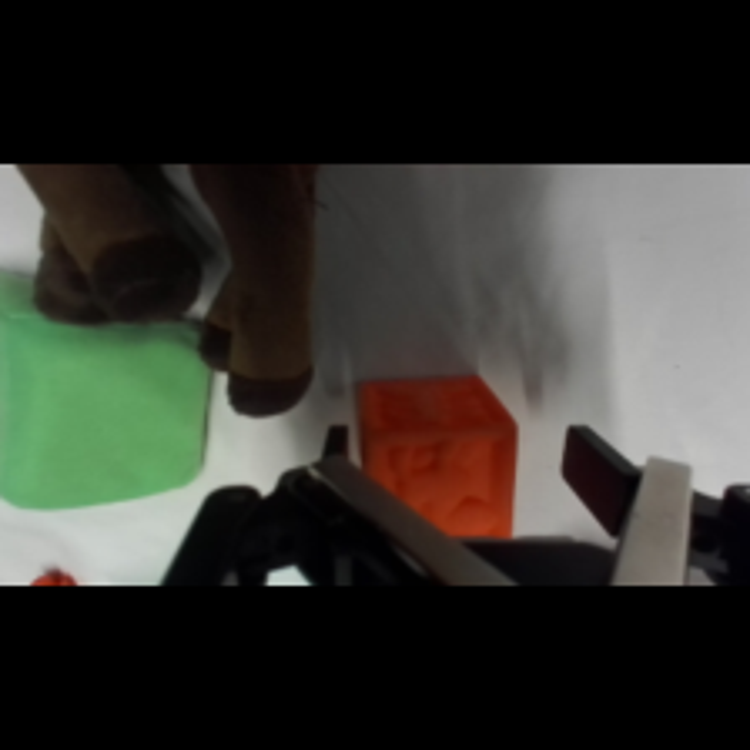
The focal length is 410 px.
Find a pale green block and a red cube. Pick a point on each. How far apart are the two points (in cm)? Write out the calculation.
Pale green block: at (102, 410), depth ≈ 14.6 cm
Red cube: at (440, 453), depth ≈ 13.9 cm
Offset in the image plane ≈ 12.1 cm
Depth offset = 14.6 − 13.9 = 0.7 cm
Straight-line distance = √(offset in the image plane² + depth offset²) = √(12.1² + 0.7²) = 12.1 cm
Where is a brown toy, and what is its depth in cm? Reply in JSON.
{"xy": [252, 269], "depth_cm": 11.5}
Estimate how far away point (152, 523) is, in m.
0.202
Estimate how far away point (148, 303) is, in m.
0.113
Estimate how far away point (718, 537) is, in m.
0.100
